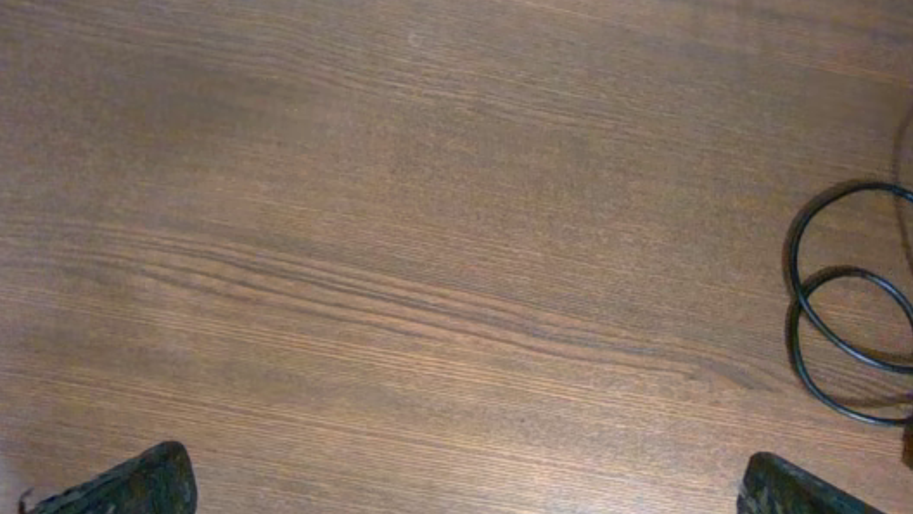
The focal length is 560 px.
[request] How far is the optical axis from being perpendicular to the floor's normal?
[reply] 73 deg
